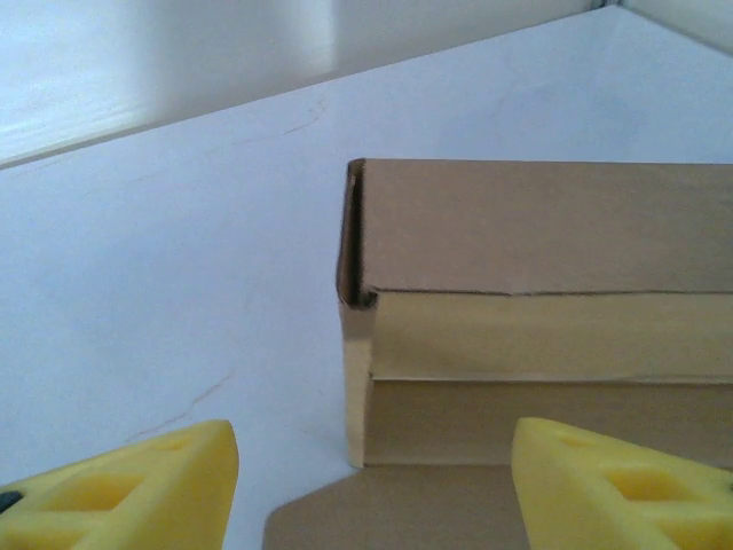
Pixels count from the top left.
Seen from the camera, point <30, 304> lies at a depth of 296 mm.
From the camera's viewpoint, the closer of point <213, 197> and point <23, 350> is point <23, 350>.
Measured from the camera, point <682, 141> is 413 mm away.
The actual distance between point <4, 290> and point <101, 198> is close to 97 mm.
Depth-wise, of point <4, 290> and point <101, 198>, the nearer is point <4, 290>.
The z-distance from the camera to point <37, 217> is 346 mm.
